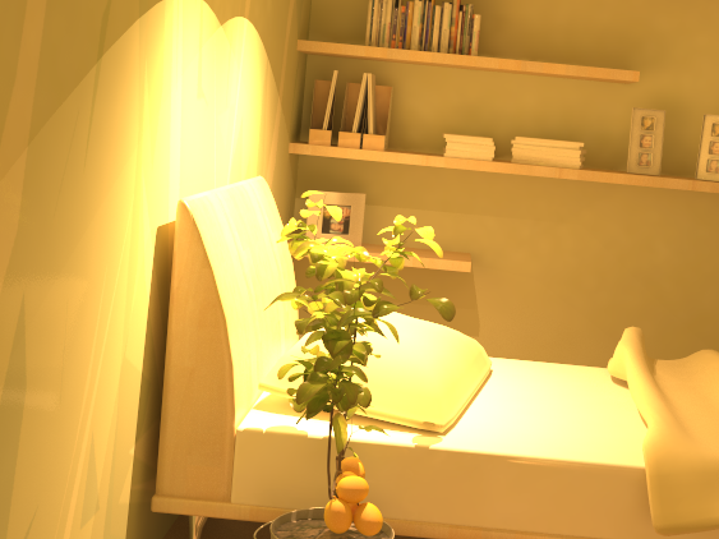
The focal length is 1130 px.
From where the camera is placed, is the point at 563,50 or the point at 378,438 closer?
the point at 378,438

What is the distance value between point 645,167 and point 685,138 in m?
0.28

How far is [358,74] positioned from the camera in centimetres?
466

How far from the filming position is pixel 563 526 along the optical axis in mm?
2593

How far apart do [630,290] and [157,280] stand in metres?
2.59

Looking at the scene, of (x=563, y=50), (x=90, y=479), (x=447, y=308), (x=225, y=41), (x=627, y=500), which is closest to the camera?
(x=447, y=308)

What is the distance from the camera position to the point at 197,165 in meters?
2.91

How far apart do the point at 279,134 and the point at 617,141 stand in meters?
1.43

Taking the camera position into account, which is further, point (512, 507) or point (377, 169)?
point (377, 169)

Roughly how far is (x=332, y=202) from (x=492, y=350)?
0.94 meters

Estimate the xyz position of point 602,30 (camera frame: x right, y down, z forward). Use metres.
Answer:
(1.00, -0.98, 4.55)

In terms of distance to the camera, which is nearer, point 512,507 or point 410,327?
point 512,507

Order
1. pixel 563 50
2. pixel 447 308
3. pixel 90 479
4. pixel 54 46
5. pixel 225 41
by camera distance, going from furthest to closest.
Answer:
pixel 563 50, pixel 225 41, pixel 90 479, pixel 447 308, pixel 54 46

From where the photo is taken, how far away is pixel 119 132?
222cm

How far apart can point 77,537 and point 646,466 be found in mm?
1220

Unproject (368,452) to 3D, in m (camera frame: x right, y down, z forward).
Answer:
(0.02, 0.42, 2.61)

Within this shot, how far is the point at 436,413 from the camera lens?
106 inches

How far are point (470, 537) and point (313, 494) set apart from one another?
371 millimetres

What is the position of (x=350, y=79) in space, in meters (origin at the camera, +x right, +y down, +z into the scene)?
(-0.04, -0.79, 4.67)

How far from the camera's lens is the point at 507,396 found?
3110 millimetres

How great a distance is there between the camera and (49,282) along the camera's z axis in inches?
75.9

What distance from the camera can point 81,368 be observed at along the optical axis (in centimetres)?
215

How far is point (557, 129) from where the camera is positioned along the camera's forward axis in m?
4.62
